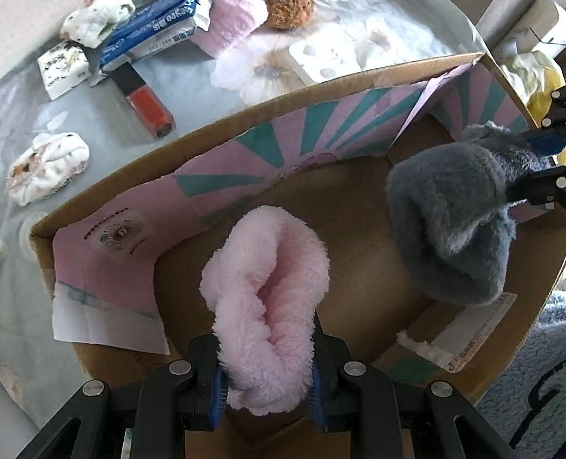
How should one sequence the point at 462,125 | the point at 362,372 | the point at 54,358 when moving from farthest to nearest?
1. the point at 462,125
2. the point at 54,358
3. the point at 362,372

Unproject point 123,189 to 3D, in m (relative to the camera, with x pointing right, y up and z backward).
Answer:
(-0.067, 0.018, -0.109)

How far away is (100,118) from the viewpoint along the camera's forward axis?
22.5cm

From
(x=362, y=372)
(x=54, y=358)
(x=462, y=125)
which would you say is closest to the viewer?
(x=362, y=372)

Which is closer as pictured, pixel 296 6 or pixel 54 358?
pixel 54 358

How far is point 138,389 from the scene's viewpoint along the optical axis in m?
0.067

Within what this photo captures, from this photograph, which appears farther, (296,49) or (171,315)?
(296,49)

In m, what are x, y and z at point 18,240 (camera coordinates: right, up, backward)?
(-0.250, -0.006, -0.189)

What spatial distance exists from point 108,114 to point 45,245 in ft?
0.629

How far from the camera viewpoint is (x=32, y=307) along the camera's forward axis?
0.600ft

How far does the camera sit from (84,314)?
9.9 centimetres

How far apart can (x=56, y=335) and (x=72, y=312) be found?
0.051 feet

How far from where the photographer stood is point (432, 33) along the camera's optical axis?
307 mm

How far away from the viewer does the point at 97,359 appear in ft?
0.303

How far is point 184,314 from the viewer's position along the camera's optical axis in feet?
0.621

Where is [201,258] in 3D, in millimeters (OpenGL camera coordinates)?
(-57, -20, -198)

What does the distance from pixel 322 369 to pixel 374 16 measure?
15.88 inches

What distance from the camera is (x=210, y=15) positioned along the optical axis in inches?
8.13

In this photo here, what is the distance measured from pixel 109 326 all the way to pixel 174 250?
0.088m

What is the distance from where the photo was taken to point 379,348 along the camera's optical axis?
208 mm

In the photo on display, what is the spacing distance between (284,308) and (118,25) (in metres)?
0.316

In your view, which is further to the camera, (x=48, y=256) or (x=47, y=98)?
(x=47, y=98)

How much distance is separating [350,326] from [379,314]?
0.026m
